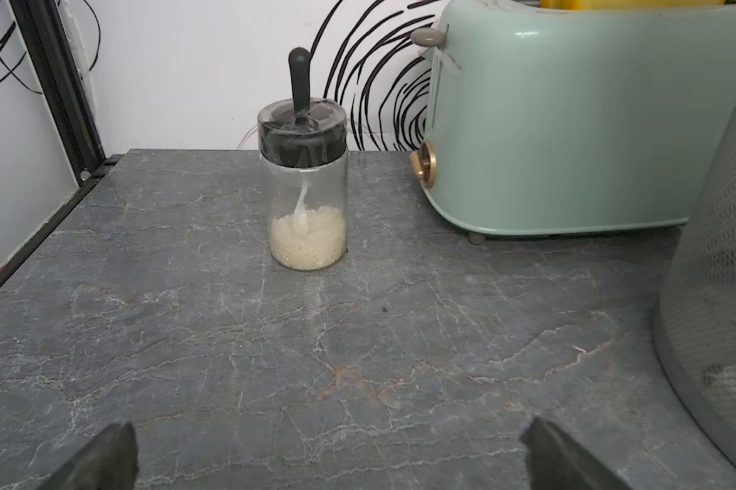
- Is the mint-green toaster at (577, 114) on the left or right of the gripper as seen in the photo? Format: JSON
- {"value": "right"}
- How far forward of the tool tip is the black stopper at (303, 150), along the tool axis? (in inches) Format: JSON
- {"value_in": 7.7}
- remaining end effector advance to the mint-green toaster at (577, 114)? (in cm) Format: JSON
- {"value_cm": 20.9}
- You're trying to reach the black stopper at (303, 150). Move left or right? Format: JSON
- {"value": "left"}
